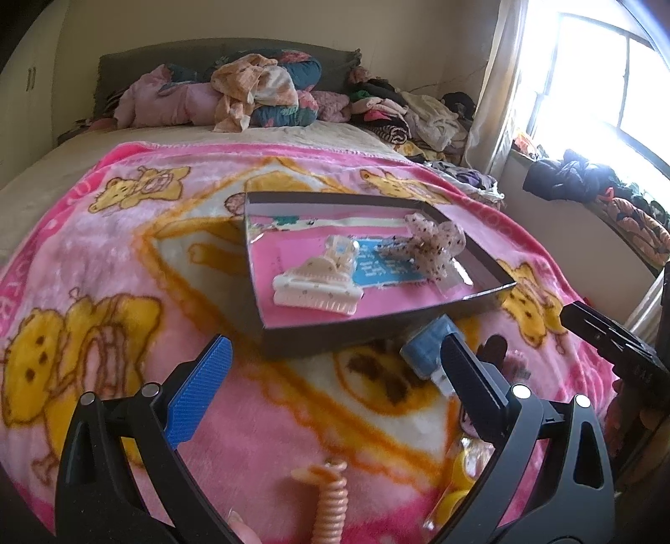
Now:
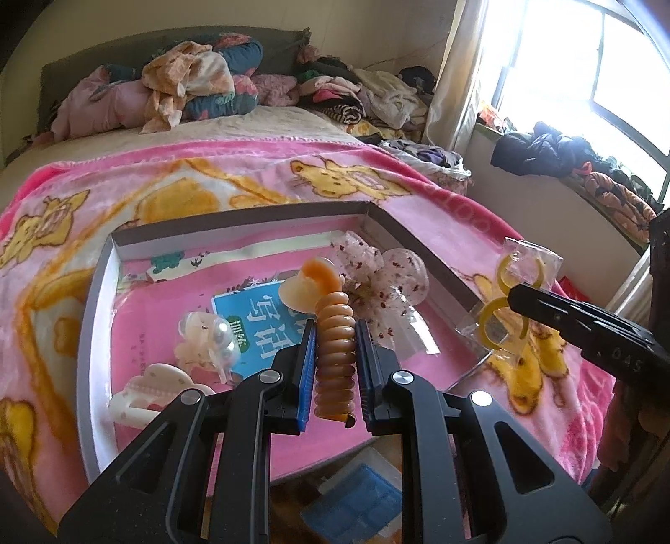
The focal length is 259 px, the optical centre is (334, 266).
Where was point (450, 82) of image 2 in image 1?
[488, 110]
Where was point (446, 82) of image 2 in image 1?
[484, 109]
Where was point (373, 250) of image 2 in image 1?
[432, 223]
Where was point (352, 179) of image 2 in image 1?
[407, 188]
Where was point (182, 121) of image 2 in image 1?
[250, 126]
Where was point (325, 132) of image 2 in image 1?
[379, 150]
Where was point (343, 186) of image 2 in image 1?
[401, 192]
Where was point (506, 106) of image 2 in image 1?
[540, 133]
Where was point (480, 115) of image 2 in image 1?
[514, 142]
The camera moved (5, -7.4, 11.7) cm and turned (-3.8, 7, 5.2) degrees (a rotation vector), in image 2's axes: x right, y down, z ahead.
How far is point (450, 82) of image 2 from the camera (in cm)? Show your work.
Match in image 1: (488, 110)
Lens distortion: too large to triangulate
Depth ~ 129.4 cm
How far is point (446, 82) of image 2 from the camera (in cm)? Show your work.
Match in image 1: (484, 109)
Lens distortion: too large to triangulate
Depth ~ 131.4 cm
